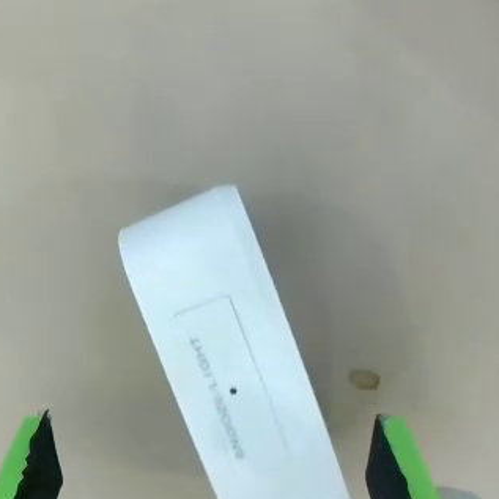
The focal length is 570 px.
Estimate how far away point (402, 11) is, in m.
0.247
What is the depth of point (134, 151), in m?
0.263
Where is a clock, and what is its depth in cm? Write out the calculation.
Position in the image: (229, 362)
Endpoints: (171, 392), (296, 344)
Size in the image = √((296 − 171)² + (392 − 344)²) = 134 px
Actual size ≈ 4.7 cm
Distance = focal length × actual size / size in the image = 570 × 4.7 / 134 = 20.0 cm
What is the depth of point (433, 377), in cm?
26.0
